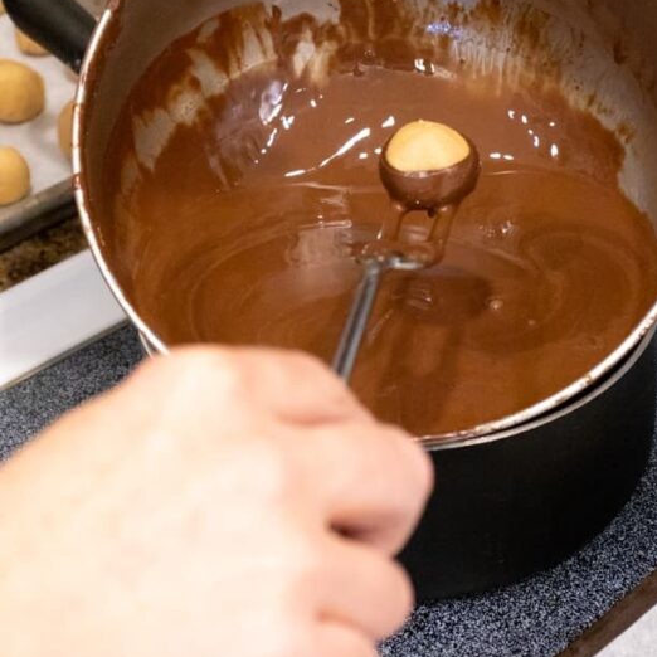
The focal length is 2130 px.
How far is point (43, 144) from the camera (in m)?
0.900
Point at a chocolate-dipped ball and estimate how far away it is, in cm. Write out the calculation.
Location: (428, 166)
Endpoints: (379, 165), (480, 168)
Size in the image = √((480 − 379)² + (168 − 165)²) = 101 px
Actual size ≈ 3.1 cm
Distance from the camera = focal length × actual size ÷ size in the image = 2130 × 3.1 ÷ 101 = 65.4 cm
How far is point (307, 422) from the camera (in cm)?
47.5
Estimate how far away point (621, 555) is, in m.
0.672
